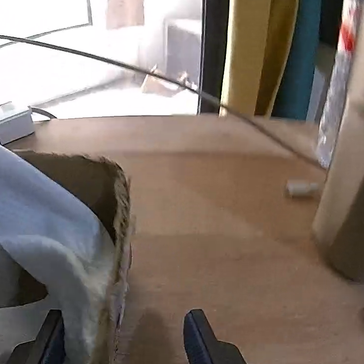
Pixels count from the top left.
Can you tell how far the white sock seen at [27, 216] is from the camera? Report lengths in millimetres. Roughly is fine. 122mm
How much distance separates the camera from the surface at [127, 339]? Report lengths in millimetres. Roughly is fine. 132mm
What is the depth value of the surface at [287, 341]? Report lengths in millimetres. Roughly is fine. 136mm
